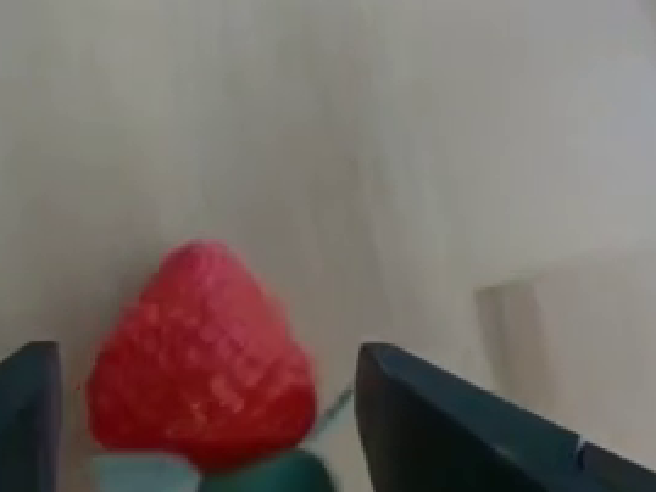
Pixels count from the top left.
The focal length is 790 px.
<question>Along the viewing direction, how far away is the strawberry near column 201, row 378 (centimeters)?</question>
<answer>10.0 cm</answer>
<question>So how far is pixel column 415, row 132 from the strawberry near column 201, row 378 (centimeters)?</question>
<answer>6.5 cm</answer>
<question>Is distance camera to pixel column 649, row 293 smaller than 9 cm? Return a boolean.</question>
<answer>false</answer>
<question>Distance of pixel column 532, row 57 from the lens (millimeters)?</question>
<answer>152 mm</answer>
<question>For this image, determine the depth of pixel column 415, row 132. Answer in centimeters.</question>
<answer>14.4 cm</answer>
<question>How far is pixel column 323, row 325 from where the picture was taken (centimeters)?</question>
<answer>13.7 cm</answer>
